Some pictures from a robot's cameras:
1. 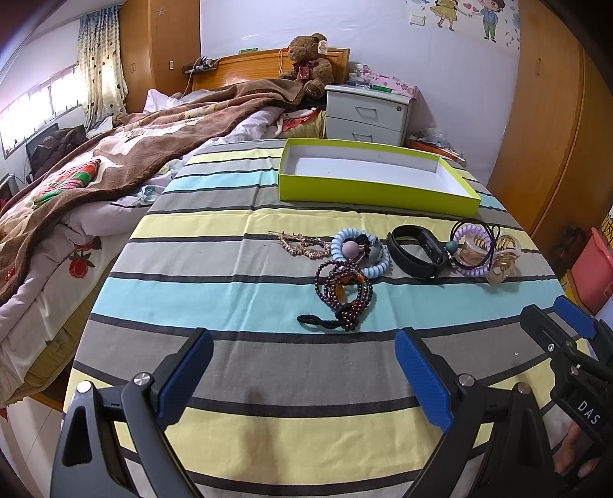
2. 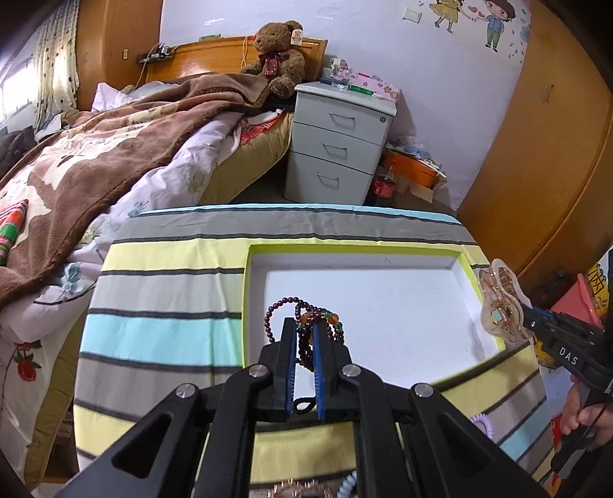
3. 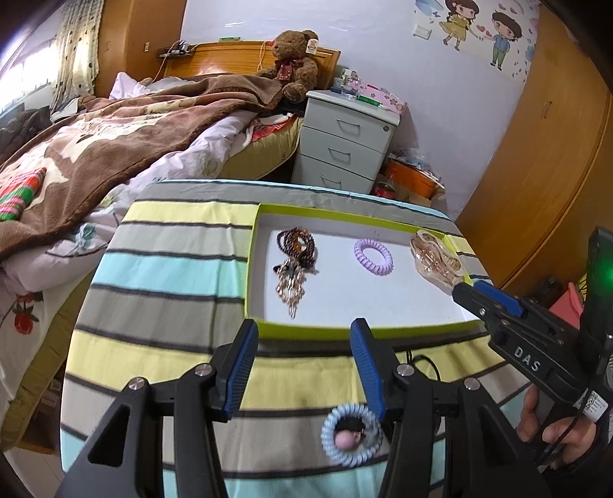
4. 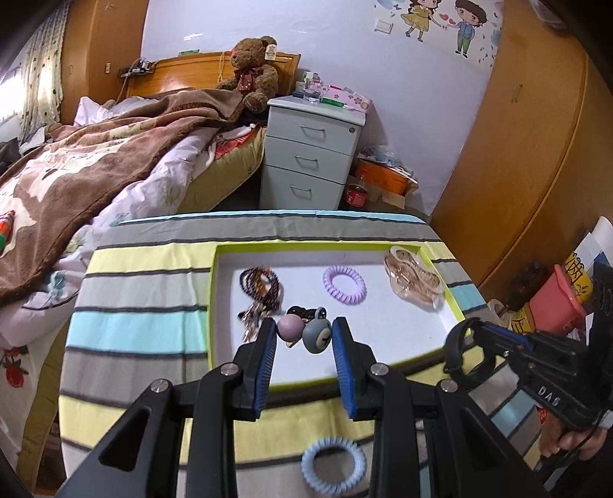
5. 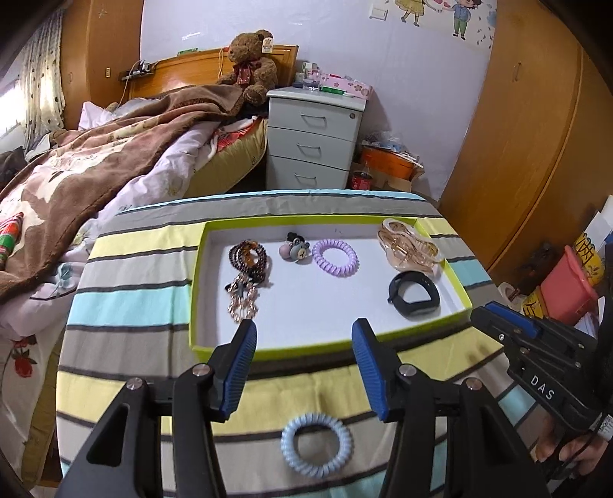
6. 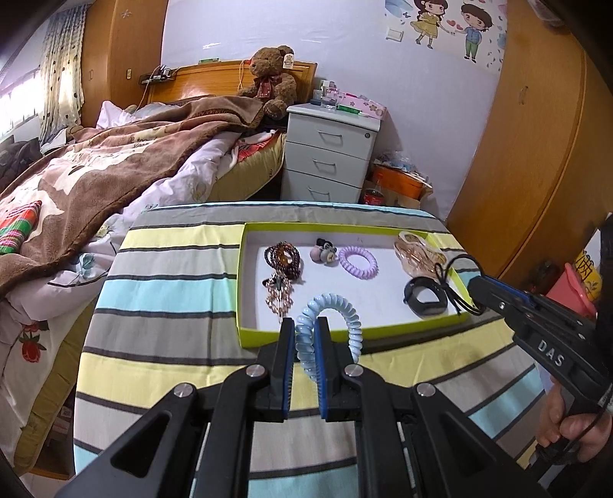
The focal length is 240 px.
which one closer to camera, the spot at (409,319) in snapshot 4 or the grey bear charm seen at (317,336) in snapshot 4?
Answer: The grey bear charm seen at (317,336) in snapshot 4
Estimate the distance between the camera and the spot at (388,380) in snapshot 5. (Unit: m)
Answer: 0.070 m
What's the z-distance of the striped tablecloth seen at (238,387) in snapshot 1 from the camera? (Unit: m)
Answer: 0.129 m
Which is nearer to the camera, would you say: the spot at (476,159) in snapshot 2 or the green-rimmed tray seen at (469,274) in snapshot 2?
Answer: The green-rimmed tray seen at (469,274) in snapshot 2
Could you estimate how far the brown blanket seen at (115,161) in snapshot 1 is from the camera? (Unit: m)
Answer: 0.586 m
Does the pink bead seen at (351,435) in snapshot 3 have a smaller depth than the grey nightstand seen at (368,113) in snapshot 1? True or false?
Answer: True
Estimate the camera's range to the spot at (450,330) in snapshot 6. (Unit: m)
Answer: 0.245 m
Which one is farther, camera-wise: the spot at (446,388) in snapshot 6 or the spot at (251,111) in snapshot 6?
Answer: The spot at (251,111) in snapshot 6
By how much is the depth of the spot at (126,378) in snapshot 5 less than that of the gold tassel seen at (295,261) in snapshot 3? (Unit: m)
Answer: 0.096 m
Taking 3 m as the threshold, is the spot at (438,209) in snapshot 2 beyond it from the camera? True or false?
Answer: False
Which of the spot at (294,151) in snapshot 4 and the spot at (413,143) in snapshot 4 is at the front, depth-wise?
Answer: The spot at (294,151) in snapshot 4
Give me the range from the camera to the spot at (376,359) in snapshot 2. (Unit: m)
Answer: 0.197 m
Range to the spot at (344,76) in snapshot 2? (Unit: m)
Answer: 0.858 m
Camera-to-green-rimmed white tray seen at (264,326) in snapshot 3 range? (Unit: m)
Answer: 0.172 m
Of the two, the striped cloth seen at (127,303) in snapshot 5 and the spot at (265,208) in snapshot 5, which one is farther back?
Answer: The spot at (265,208) in snapshot 5
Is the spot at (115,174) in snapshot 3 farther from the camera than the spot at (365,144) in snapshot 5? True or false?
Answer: False
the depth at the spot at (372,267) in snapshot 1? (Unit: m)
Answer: 0.192 m
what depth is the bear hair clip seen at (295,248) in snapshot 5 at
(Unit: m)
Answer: 0.249 m
